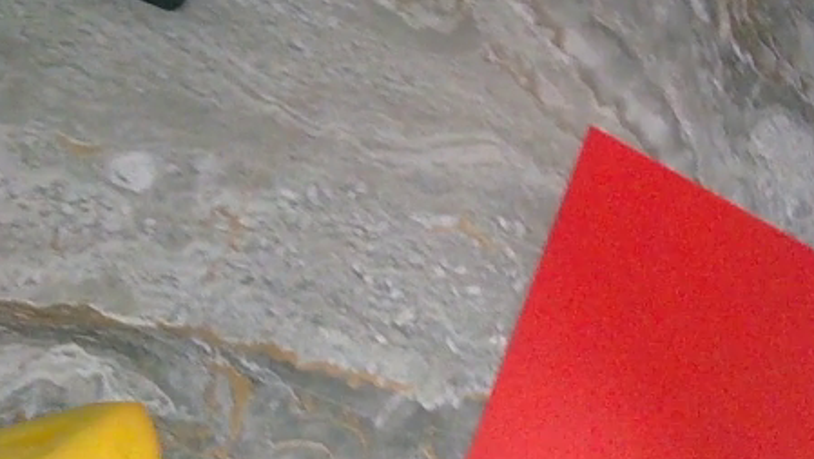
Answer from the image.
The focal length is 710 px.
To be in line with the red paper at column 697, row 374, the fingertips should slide 68 mm to the right.
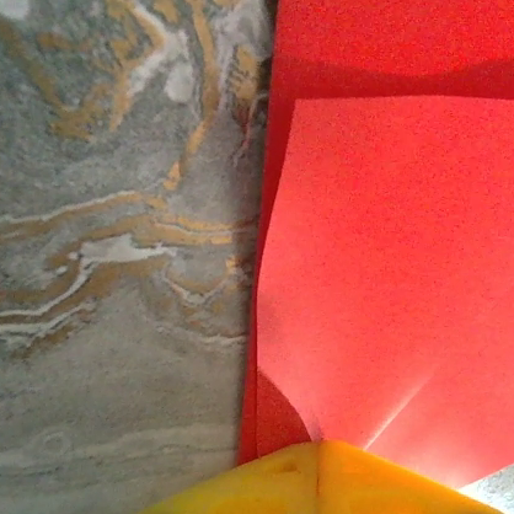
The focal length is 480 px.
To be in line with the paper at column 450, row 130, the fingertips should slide 23 mm to the right.
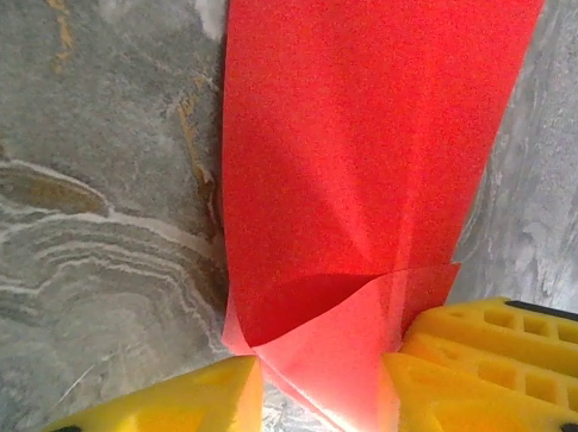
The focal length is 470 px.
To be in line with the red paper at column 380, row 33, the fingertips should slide 13 mm to the right.
